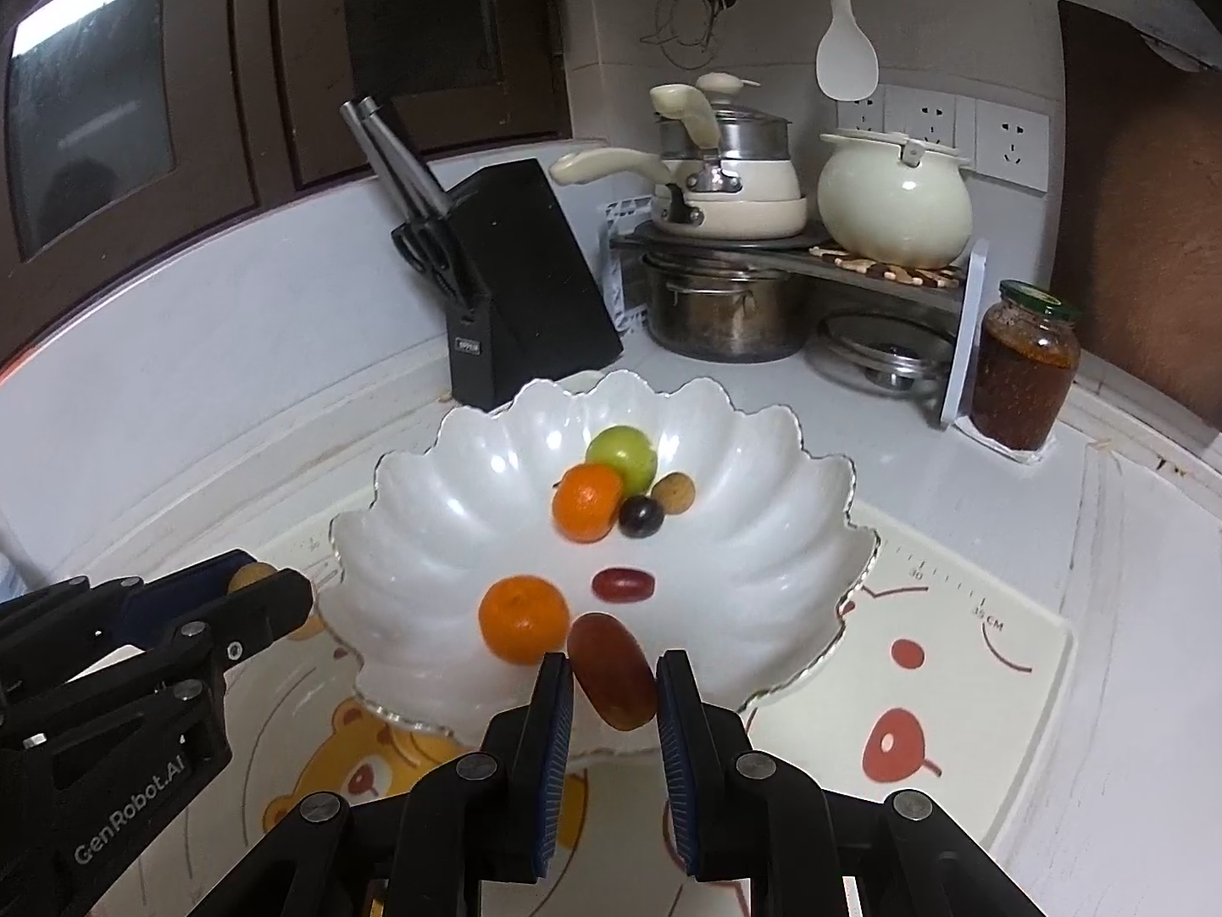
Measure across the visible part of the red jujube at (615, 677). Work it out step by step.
Physical span ≈ 3.1 cm
Edge pixels: (584, 614), (640, 726)
Span in the image = √((640 - 584)² + (726 - 614)²) = 125 px
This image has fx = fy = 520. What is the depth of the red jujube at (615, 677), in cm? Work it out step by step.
Depth = focal length × physical span / span in the image = 520 × 3.1 / 125 = 12.9 cm
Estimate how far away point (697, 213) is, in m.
0.443
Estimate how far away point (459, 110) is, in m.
0.439
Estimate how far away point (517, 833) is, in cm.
6.9
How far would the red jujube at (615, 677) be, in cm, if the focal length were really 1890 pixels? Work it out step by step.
Depth = focal length × physical span / span in the image = 1890 × 3.1 / 125 = 46.9 cm
